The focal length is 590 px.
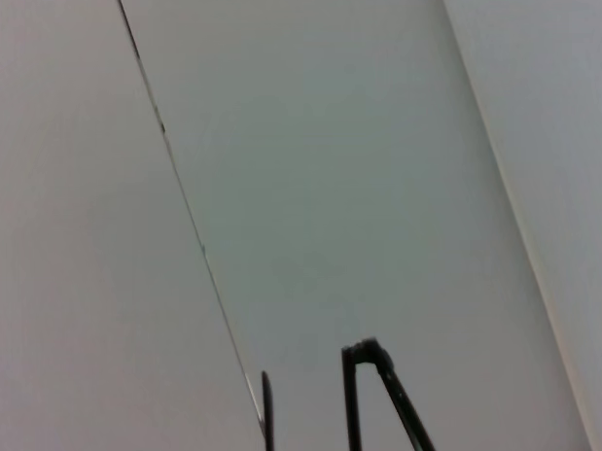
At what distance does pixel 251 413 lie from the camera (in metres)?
0.633

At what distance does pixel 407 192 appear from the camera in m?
0.662

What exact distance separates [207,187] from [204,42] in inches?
6.04

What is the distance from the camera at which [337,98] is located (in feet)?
2.138

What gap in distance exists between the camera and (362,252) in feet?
2.142

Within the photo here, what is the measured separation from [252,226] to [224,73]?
0.167 m

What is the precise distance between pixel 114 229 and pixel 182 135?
0.398 ft

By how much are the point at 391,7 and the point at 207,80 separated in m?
0.221

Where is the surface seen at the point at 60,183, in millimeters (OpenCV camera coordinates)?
(-245, -43, 609)

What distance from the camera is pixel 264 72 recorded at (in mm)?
640

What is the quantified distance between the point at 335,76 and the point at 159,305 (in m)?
0.313

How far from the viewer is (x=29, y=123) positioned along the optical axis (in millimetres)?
606

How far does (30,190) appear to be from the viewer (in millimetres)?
605

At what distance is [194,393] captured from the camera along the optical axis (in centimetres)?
62.4

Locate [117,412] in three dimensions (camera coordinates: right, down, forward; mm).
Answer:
(-189, 192, 613)

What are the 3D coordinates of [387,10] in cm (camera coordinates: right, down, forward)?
(9.6, -24.0, 65.9)

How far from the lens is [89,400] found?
2.005 ft

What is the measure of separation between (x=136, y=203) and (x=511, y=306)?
0.432 meters
